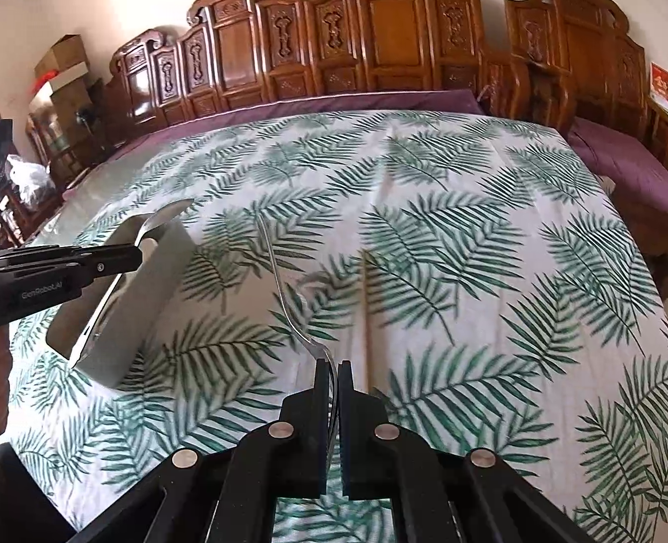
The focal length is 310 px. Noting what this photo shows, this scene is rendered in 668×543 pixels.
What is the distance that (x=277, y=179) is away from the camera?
433mm

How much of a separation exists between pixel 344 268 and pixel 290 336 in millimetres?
85

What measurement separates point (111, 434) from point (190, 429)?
0.10 metres

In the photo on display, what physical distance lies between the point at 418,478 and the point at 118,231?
0.43m

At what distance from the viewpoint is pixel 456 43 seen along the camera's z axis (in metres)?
0.87

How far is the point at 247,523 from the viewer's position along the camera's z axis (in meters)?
0.04

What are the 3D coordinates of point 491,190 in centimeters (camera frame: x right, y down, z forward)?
(20.0, -10.7, 34.8)

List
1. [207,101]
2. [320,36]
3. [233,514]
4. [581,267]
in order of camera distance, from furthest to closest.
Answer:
[207,101] > [320,36] > [581,267] > [233,514]

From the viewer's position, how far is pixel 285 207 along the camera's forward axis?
0.38 metres

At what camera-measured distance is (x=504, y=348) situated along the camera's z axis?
20.9 cm

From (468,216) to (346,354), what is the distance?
0.21 meters

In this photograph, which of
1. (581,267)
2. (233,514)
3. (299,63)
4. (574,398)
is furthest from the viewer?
(299,63)

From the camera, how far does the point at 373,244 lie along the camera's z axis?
307 millimetres

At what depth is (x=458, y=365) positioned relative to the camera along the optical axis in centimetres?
20.8

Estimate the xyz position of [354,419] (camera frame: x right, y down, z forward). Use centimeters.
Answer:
(0.6, 4.5, 8.5)

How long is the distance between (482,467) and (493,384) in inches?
6.24

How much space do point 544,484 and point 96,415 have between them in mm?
391

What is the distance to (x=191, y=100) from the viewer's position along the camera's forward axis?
1294 mm

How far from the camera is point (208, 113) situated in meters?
1.32

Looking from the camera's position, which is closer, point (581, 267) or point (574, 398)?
point (574, 398)

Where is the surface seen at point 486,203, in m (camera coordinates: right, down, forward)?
(0.181, -0.084, 0.329)

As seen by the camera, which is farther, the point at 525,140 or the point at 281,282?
the point at 525,140

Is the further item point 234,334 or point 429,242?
point 429,242
